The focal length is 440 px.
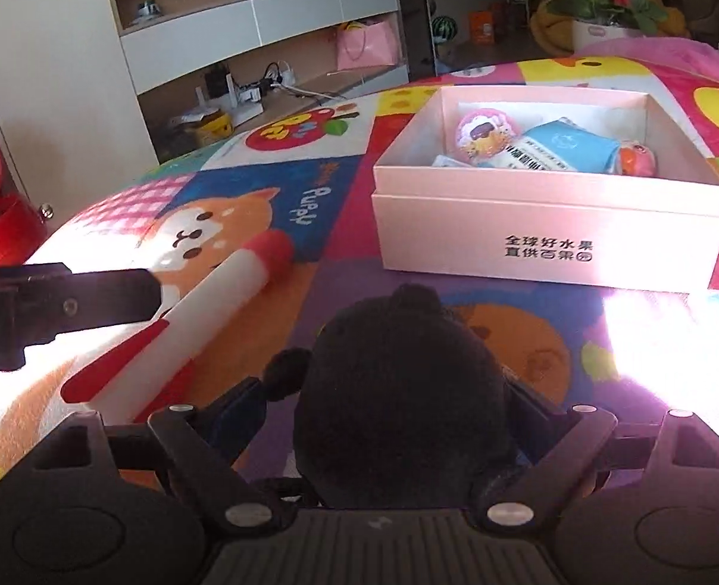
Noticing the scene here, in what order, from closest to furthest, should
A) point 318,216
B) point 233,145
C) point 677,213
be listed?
point 677,213
point 318,216
point 233,145

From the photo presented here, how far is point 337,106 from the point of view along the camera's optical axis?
54.9cm

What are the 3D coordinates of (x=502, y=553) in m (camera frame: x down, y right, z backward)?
(0.034, 0.018, -0.048)

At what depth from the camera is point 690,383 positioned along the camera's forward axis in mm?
161

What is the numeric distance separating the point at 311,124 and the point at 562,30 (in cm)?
158.7

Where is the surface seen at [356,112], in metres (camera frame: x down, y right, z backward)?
(-0.220, -0.005, -0.515)

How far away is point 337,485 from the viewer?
9.9 cm

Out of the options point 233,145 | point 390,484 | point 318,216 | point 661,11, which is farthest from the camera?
point 661,11

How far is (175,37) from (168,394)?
4.436ft

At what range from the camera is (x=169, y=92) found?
1.45m

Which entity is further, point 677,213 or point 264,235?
point 264,235

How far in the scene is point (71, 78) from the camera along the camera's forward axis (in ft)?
2.95

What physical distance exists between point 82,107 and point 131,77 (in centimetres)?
19.4

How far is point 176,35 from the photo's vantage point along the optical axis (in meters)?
1.14

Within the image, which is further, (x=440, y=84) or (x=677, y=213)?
(x=440, y=84)

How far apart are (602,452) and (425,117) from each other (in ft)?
1.00

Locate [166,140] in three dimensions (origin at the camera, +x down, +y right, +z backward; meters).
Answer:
(-0.516, -0.669, -1.362)

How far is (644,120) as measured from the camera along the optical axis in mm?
306

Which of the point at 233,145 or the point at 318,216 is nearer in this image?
the point at 318,216

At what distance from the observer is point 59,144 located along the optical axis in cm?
93.1

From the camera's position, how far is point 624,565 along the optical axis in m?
0.04

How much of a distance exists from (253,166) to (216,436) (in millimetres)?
409

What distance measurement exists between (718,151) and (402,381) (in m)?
0.50
